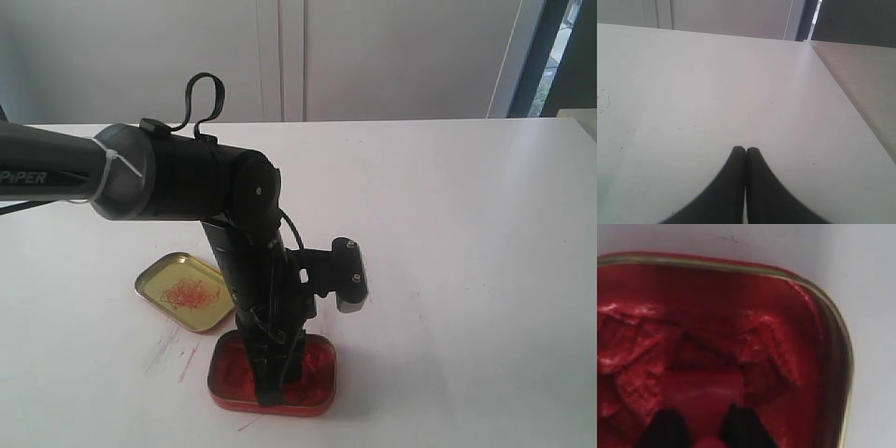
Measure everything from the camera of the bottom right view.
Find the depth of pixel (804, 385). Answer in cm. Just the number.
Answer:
14.4
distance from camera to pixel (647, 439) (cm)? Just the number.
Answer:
9.8
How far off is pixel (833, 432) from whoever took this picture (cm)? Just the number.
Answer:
15.1
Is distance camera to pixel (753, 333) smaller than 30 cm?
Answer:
Yes.
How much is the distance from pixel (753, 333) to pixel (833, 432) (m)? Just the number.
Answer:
0.040
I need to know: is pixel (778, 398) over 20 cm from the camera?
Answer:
No.
